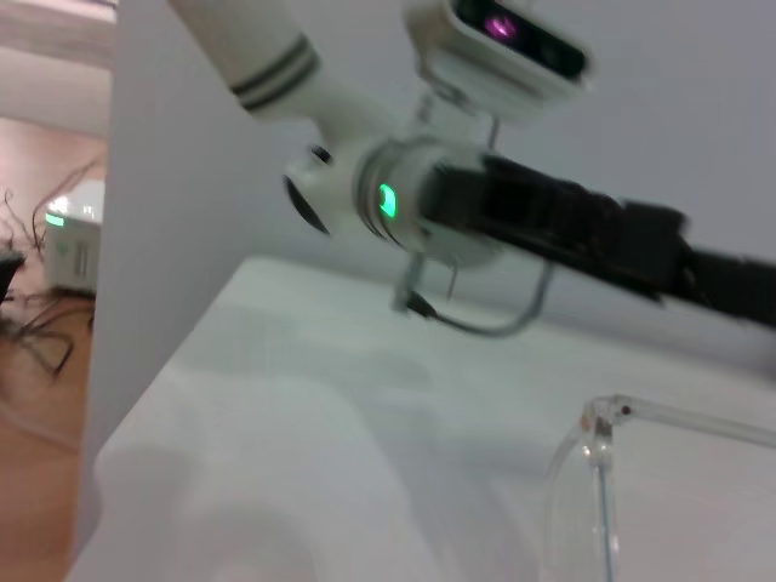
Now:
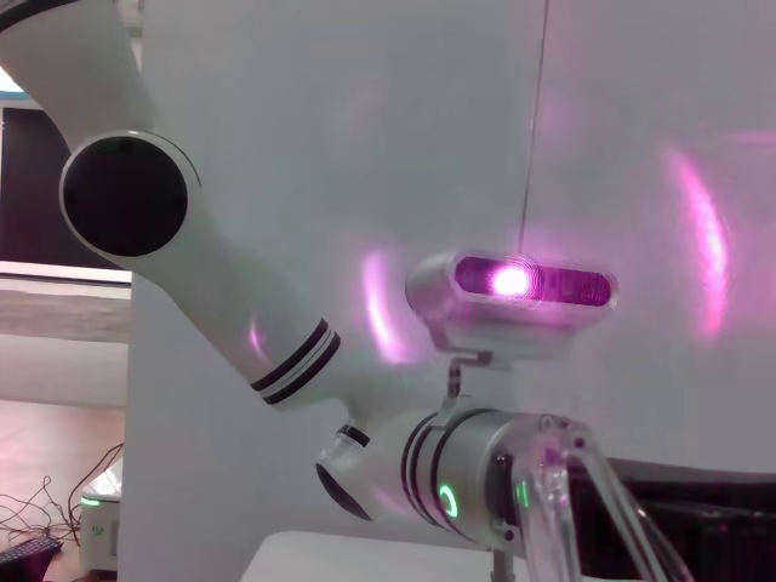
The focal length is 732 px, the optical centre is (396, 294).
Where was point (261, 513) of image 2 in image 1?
[237, 239]
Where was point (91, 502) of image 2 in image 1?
[56, 221]
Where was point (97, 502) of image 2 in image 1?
[62, 221]
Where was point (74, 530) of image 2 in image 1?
[38, 246]
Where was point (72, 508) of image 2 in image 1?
[35, 224]
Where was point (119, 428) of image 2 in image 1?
[83, 152]
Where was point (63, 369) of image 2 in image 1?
[19, 83]
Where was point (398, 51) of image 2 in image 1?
out of view
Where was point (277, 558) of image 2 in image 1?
[251, 278]
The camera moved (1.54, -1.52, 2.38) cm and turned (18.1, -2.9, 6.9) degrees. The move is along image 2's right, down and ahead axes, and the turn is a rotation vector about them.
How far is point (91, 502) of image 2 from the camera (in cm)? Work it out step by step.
In image 1: (56, 221)
Lens distortion: small
With the camera's turn undone = (56, 221) rotated by (-18.1, 2.9, -6.9) degrees = (99, 494)
Shift in x = 99 - 91 = 8 px, too small to triangulate
Depth ~ 214.4 cm
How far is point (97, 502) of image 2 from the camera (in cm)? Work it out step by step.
In image 1: (62, 221)
Lens distortion: small
With the camera's turn undone = (62, 221) rotated by (-18.1, 2.9, -6.9) degrees = (105, 493)
Shift in y = 493 - 502 = -9 px, too small to triangulate
Depth ~ 214.2 cm
